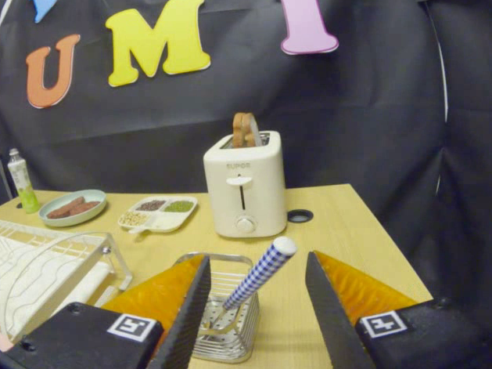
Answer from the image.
Seen through the front of a slide of this image, which side holds the divided snack tray at (148,216), right or left? Answer: left
After spinning the image half a turn, is the divided snack tray at (148,216) on the left-hand side? Answer: no
